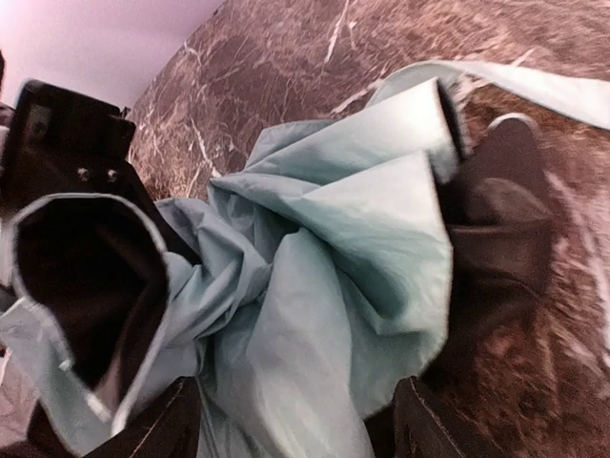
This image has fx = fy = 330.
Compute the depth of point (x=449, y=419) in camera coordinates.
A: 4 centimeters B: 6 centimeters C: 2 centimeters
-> B
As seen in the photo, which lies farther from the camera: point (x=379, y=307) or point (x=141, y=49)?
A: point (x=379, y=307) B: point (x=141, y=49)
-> B
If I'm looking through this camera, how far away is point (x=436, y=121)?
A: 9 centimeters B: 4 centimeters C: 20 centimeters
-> A
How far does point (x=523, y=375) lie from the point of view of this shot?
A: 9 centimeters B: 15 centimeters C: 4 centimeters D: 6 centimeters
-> A
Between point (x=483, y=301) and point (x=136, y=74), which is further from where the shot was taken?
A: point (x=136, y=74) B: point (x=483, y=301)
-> A
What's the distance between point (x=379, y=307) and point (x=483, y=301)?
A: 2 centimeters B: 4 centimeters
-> B
